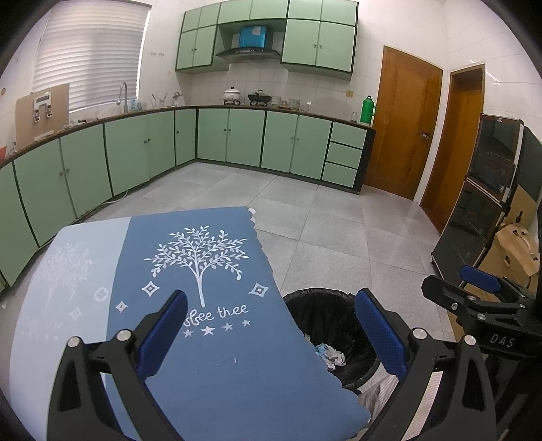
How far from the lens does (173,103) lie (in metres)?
2.26

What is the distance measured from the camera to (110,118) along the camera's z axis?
1.12 meters

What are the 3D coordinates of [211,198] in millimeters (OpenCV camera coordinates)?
(-506, -277, 1711)

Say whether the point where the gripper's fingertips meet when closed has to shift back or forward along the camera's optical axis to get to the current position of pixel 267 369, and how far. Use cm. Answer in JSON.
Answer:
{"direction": "forward", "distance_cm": 9.2}

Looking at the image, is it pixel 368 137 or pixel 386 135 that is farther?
pixel 386 135

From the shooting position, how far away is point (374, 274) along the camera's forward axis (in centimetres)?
112.1

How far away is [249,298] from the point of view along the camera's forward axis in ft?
1.04

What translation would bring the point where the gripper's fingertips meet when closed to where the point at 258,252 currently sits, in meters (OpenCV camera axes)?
(-0.024, 0.009, 0.286)

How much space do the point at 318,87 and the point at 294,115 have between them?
27.39 inches

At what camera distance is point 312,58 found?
1.61m

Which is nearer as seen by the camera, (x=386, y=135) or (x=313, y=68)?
(x=313, y=68)

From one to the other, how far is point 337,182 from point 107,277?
2.23 metres

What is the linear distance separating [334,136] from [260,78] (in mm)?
1332

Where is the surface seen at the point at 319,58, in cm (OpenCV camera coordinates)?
(51.4, -181.7, 158.1)

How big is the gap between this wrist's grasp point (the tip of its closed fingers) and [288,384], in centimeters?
17.5

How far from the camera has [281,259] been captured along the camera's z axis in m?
1.17

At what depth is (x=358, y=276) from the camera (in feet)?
3.62

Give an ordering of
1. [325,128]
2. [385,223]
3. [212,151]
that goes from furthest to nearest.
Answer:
1. [212,151]
2. [325,128]
3. [385,223]

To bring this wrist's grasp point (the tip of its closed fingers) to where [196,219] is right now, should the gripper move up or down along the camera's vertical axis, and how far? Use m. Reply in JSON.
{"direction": "up", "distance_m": 0.061}

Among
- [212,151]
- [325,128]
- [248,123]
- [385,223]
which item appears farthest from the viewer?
[212,151]

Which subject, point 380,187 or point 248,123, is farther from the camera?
point 380,187

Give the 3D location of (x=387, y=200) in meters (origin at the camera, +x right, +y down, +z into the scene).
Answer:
(1.381, -0.358, 2.186)

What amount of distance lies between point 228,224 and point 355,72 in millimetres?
2616

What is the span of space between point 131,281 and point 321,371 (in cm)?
34.2

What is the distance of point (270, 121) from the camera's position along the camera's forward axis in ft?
6.69

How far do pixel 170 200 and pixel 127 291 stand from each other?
4.924 feet

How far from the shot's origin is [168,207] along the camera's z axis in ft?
4.94
